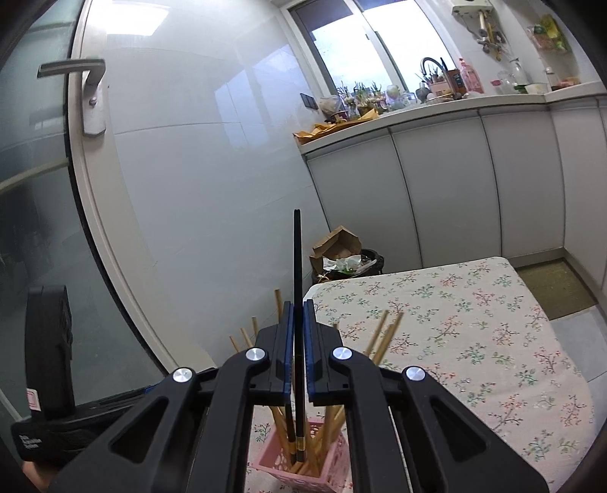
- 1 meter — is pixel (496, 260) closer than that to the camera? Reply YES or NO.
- YES
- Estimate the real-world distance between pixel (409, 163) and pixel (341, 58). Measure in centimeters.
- Straight line: 115.2 centimeters.
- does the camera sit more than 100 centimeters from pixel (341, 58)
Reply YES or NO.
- YES
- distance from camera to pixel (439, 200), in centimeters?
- I'd say 80.8 centimeters.
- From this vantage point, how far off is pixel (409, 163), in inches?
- Depth: 31.8 inches.
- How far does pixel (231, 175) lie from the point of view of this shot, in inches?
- 24.8 inches.
